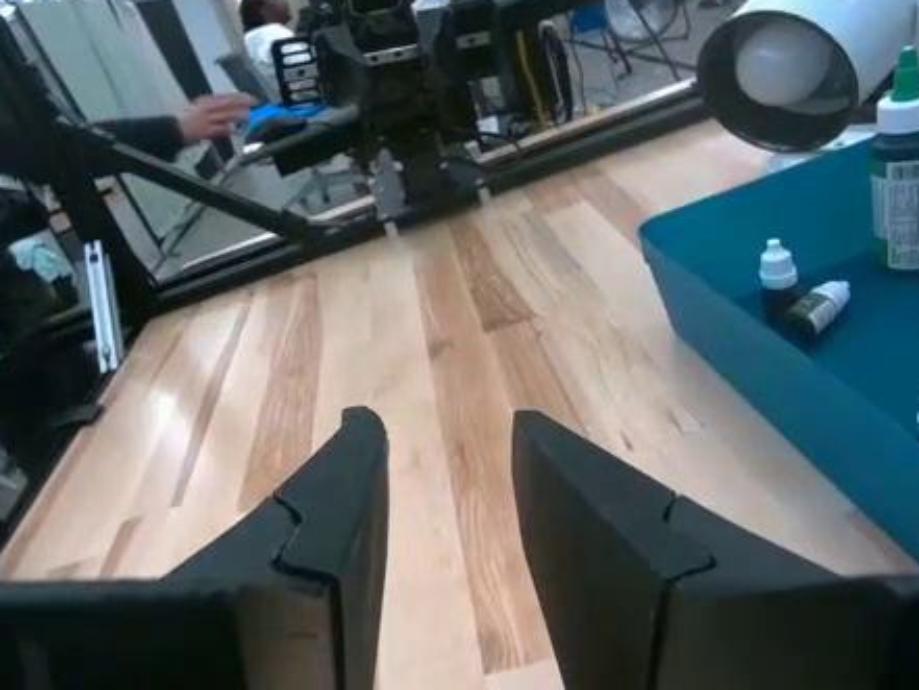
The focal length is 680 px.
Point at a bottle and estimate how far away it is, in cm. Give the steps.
Position in the image: (909, 146)
Endpoints: (909, 48), (909, 269)
Size in the image = 269 − 48 = 221 px
Actual size ≈ 12.1 cm
Distance from the camera = focal length × actual size ÷ size in the image = 680 × 12.1 ÷ 221 = 37.2 cm
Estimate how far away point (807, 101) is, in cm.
47.6
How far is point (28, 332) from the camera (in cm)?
84.1
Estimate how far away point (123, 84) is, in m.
4.078
